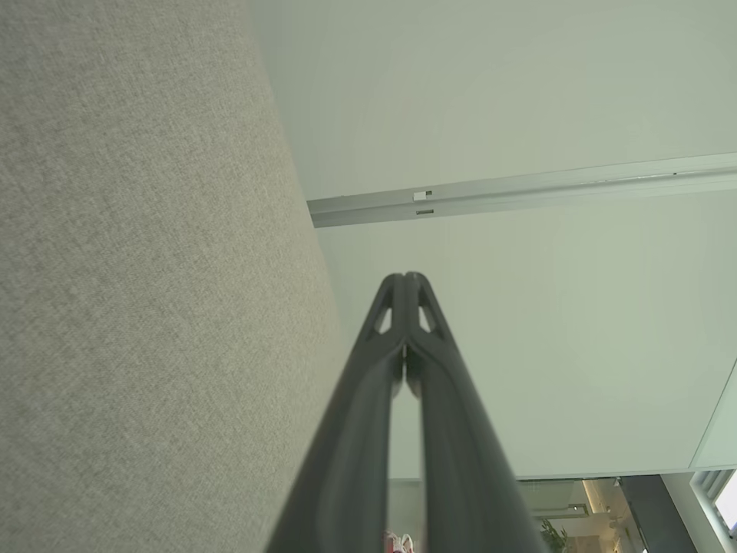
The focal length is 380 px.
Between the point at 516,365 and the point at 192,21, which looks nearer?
the point at 192,21

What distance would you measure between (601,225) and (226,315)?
0.736m

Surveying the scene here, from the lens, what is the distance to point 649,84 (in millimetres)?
562

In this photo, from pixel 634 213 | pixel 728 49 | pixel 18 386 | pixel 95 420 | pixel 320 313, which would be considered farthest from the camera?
pixel 634 213

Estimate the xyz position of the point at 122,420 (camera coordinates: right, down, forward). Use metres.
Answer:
(-0.110, 0.065, 0.173)

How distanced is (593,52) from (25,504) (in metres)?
0.770

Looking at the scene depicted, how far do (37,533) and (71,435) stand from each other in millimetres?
35

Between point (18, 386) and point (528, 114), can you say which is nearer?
point (18, 386)

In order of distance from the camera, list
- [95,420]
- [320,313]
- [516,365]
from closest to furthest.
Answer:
[95,420] < [320,313] < [516,365]

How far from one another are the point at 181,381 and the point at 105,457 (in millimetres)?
50

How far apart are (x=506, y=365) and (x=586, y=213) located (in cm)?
43.3

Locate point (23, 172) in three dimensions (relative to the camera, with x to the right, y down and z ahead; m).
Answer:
(-0.126, -0.038, 0.137)

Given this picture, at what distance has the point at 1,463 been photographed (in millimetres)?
129

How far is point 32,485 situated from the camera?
0.137 m

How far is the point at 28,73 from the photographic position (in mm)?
138

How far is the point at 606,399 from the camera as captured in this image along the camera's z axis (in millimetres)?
961

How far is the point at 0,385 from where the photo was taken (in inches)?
5.08

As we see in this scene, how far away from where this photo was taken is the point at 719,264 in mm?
721

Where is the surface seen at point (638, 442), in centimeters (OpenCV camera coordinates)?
(78.8, 48.8, 103.6)

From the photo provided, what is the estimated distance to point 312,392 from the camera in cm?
37.7

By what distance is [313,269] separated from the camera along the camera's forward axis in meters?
0.414

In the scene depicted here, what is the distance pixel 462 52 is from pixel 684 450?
4.156 feet

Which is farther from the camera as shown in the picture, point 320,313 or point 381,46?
point 381,46
